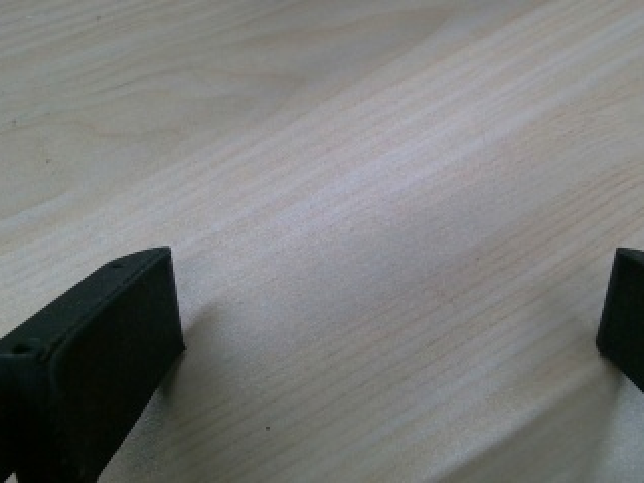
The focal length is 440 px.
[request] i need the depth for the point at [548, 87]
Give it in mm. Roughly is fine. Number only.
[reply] 132
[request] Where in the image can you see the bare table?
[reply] [355, 151]
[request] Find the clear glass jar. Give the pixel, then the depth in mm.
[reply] not in frame
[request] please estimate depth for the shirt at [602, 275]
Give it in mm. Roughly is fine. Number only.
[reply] shirt not found
